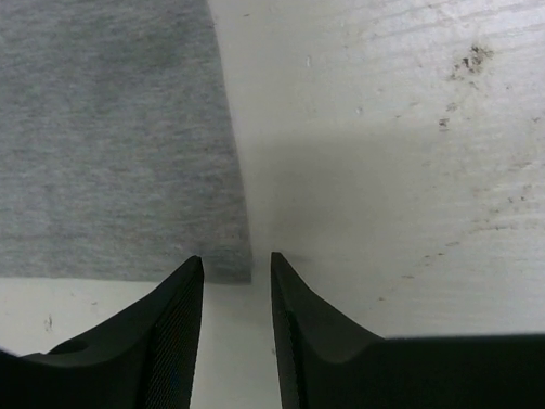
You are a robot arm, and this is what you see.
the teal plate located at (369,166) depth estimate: Not in this picture.
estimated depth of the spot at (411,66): 12.6 cm.
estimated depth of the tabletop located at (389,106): 13.0 cm.
